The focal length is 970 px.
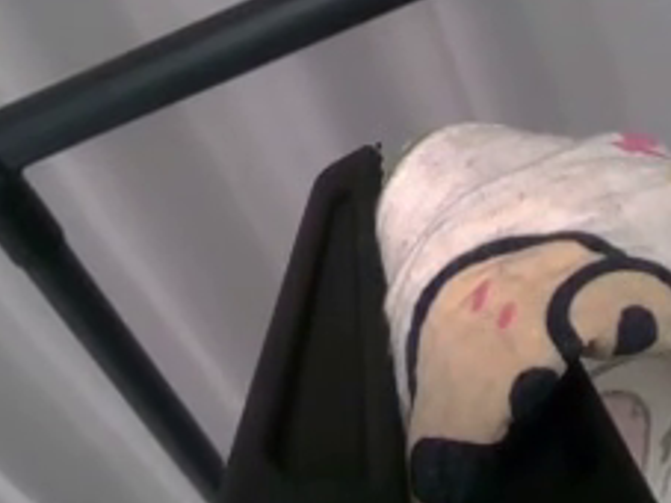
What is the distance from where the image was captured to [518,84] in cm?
106.4

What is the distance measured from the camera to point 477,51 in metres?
1.033

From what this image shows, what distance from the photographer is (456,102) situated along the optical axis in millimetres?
1065

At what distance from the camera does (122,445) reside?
138.7 centimetres

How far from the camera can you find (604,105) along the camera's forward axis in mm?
1096

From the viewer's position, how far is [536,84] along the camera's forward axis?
1068 millimetres

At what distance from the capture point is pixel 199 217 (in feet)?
3.718

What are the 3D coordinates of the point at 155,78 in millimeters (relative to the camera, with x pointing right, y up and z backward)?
(-56, 54, -295)

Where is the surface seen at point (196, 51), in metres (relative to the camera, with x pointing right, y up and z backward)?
(-0.042, 0.061, -0.292)

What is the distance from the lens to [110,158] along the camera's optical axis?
1.053 meters

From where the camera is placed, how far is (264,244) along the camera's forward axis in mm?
1172
